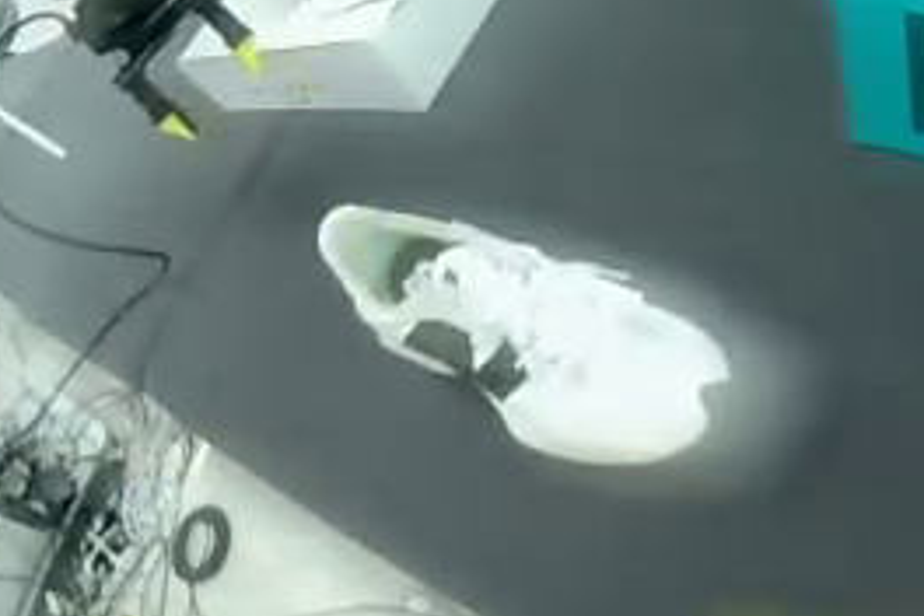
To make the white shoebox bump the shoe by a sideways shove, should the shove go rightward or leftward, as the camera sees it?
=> Rightward.
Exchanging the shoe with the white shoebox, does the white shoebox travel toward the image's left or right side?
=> Right.
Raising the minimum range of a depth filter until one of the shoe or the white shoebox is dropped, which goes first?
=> The shoe.
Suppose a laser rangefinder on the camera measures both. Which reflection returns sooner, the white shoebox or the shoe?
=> The shoe.
